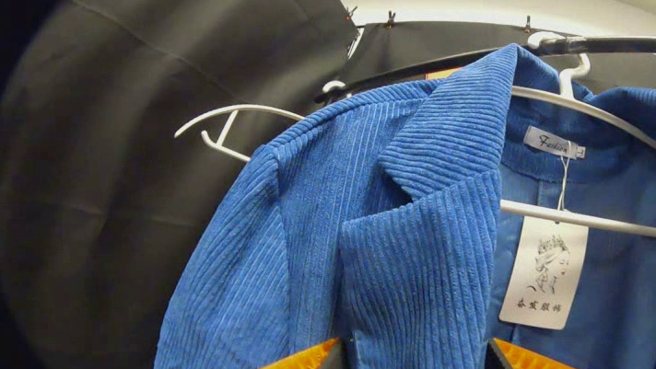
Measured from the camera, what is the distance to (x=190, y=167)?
0.592 metres

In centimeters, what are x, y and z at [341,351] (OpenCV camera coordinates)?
(0.0, 9.3, 12.6)

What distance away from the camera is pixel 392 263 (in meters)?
0.128

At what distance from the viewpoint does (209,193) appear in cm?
64.6

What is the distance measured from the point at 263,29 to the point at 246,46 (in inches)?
2.86

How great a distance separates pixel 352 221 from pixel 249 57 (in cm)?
65.5

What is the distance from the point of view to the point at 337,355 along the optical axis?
0.398 feet

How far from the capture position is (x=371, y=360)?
0.120m

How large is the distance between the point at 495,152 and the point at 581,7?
1.745 meters

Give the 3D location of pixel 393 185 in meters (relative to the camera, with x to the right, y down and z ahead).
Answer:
(0.035, 0.000, 0.156)

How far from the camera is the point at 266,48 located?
0.682m

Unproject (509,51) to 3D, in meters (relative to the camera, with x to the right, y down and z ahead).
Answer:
(0.106, -0.100, 0.144)

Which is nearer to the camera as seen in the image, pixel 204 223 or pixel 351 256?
pixel 351 256

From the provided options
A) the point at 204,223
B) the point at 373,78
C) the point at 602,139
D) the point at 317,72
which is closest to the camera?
the point at 602,139

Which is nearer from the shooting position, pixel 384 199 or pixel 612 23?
pixel 384 199

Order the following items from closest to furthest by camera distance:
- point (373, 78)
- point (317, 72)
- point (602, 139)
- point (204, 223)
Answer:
point (602, 139) < point (373, 78) < point (204, 223) < point (317, 72)

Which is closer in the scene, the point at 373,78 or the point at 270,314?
the point at 270,314

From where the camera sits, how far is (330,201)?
6.66 inches

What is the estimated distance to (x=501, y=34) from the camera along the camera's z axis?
0.705m

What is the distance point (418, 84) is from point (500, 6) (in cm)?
141.6

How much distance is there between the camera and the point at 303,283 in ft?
0.516

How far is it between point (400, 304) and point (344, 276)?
0.122ft

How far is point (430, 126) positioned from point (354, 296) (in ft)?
0.356
